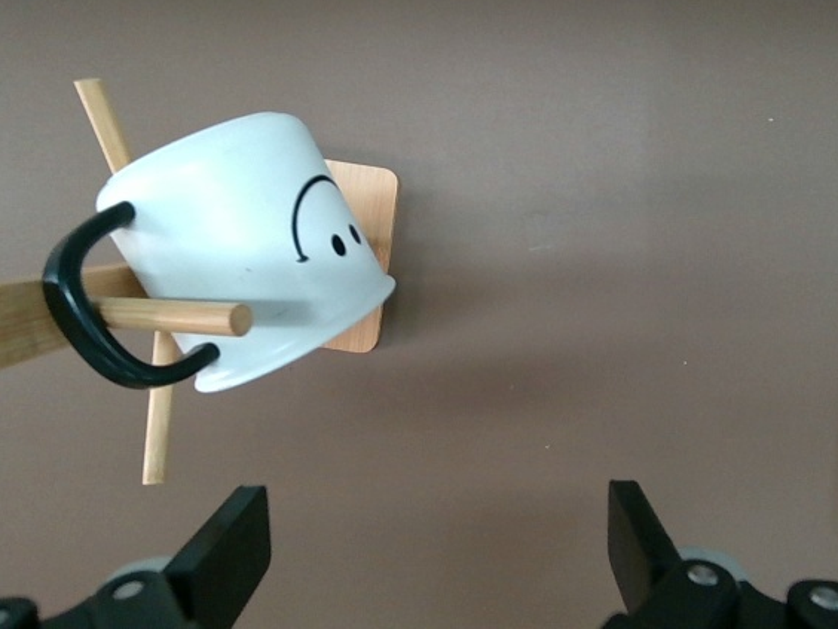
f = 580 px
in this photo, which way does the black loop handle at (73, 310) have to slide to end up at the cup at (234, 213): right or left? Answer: right
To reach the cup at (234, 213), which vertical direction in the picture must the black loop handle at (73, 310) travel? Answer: up
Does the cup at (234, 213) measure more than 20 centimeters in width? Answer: no
